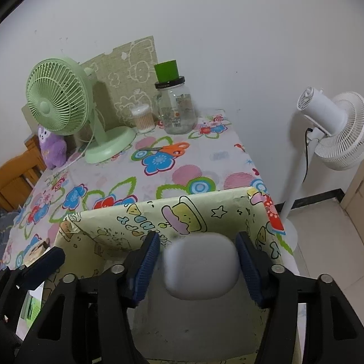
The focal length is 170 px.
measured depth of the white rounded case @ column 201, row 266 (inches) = 4
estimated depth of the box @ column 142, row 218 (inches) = 6
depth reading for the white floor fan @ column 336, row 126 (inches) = 13
